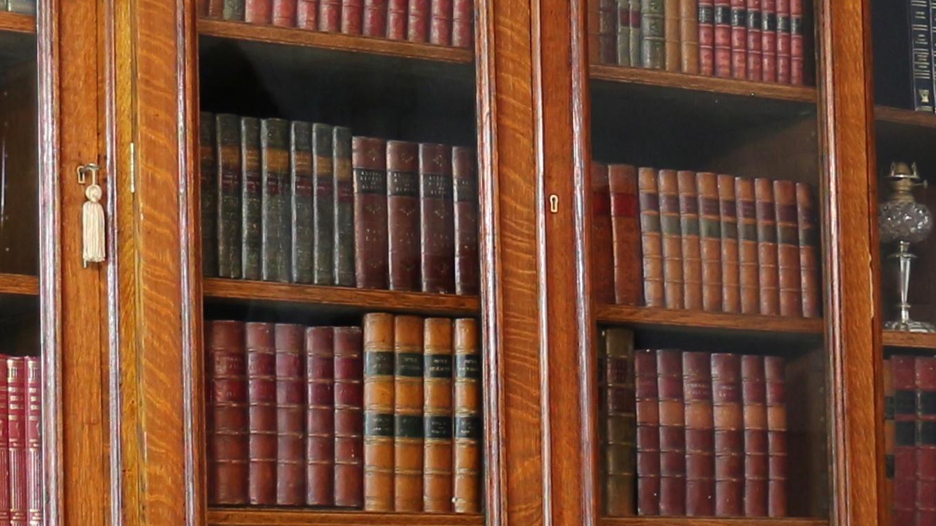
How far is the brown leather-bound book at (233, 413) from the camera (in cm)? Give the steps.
Endpoints: (222, 319), (233, 505)
Physical size ~ 20.4 cm
Size in pixels = sqrt((233 - 222)**2 + (505 - 319)**2) = 186 px
Focal length ~ 2680 px
Distance from the camera = focal length * physical size / size in pixels = 2680 * 20.4 / 186 = 293.9 cm
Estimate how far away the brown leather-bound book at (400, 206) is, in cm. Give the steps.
Endpoints: (401, 140), (403, 290)
Physical size ~ 17.1 cm
Size in pixels = sqrt((403 - 401)**2 + (290 - 140)**2) = 150 px
Distance from the camera = focal length * physical size / size in pixels = 2680 * 17.1 / 150 = 305.5 cm
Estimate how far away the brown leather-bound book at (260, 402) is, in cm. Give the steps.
Endpoints: (259, 322), (262, 505)
Physical size ~ 20.3 cm
Size in pixels = sqrt((262 - 259)**2 + (505 - 322)**2) = 183 px
Distance from the camera = focal length * physical size / size in pixels = 2680 * 20.3 / 183 = 297.3 cm
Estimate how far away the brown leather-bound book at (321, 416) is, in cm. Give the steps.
Endpoints: (319, 325), (319, 506)
Physical size ~ 20.3 cm
Size in pixels = 506 - 325 = 181 px
Distance from the camera = focal length * physical size / size in pixels = 2680 * 20.3 / 181 = 300.6 cm
